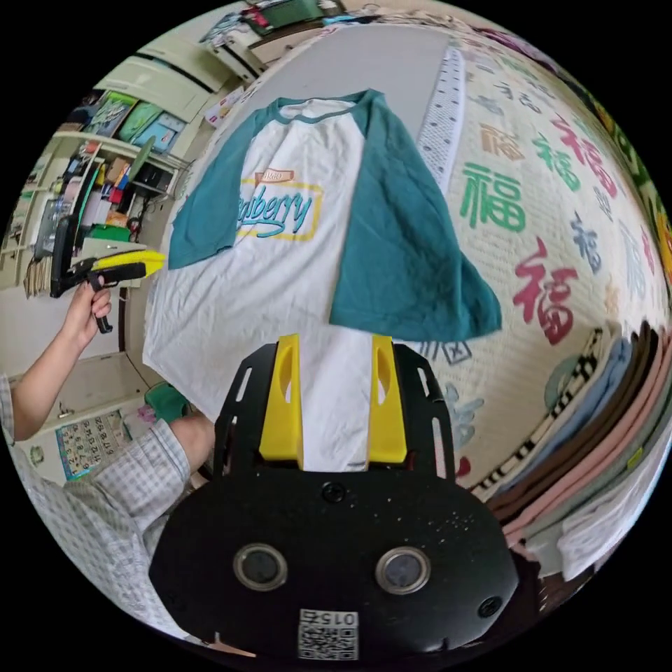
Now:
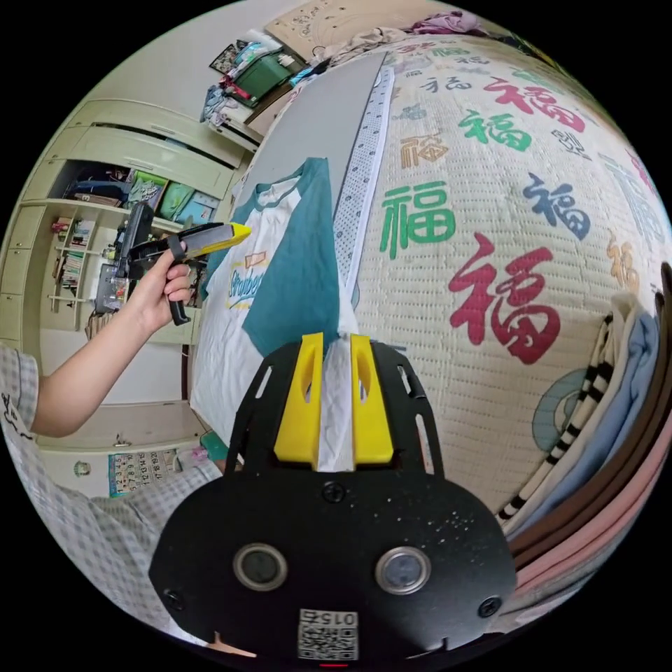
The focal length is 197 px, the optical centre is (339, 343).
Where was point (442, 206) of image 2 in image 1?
[516, 202]
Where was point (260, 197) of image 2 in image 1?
[284, 110]
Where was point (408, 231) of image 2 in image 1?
[487, 209]
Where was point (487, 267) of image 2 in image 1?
[541, 267]
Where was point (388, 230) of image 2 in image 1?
[469, 199]
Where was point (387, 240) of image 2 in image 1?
[467, 208]
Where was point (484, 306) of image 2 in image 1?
[535, 295]
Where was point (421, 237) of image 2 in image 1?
[498, 219]
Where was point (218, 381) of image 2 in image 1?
[194, 330]
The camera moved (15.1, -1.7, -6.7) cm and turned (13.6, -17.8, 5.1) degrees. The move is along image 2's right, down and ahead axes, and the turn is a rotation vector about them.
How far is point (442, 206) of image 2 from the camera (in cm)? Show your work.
Match in image 1: (516, 202)
Lens distortion: too large to triangulate
Depth by eye ≈ 19.3 cm
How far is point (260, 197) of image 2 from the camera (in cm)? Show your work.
Match in image 1: (284, 110)
Lens distortion: too large to triangulate
Depth by eye ≈ 42.3 cm
